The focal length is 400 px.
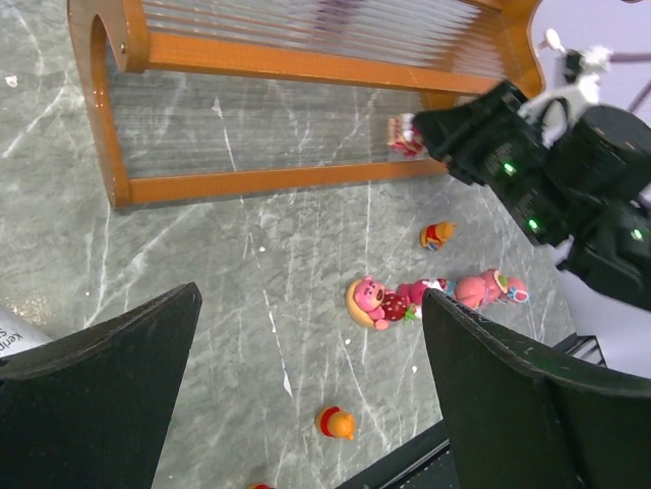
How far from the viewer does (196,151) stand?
0.41 m

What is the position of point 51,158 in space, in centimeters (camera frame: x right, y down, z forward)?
(-23.0, -7.5, 33.3)

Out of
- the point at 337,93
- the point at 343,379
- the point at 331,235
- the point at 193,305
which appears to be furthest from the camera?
the point at 337,93

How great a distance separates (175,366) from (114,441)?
0.120 feet

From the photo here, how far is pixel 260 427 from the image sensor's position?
376mm

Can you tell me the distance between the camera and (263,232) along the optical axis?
0.43 meters

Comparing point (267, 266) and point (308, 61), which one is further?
point (267, 266)

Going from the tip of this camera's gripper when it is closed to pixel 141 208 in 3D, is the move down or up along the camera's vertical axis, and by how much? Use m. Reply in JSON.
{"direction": "up", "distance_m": 0.053}

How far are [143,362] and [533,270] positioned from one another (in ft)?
2.40

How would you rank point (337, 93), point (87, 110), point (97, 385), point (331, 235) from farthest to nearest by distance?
1. point (337, 93)
2. point (331, 235)
3. point (87, 110)
4. point (97, 385)

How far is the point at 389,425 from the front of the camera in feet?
1.50

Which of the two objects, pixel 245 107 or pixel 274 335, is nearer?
pixel 274 335

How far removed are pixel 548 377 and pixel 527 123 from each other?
379 mm

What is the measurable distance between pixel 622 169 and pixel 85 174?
1.418ft

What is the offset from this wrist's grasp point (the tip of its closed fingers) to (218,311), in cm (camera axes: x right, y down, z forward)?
(-9.5, 4.3, 23.1)

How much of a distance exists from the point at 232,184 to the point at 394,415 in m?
0.32

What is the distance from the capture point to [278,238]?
43.4 centimetres

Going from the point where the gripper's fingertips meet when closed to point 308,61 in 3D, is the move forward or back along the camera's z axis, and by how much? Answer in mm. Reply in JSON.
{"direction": "forward", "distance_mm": 143}

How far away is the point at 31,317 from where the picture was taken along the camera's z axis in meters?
0.30

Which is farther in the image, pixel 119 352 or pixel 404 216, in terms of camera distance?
pixel 404 216

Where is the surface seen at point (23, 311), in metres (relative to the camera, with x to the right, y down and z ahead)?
(-0.228, 0.049, 0.299)

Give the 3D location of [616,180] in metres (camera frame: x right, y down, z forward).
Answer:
(0.224, -0.051, 0.301)

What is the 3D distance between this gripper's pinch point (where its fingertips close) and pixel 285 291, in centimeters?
27.9

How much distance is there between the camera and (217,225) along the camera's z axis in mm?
400

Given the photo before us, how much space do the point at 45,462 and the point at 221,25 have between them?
0.885 feet

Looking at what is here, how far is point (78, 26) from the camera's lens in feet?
1.07

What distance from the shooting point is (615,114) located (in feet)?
0.99
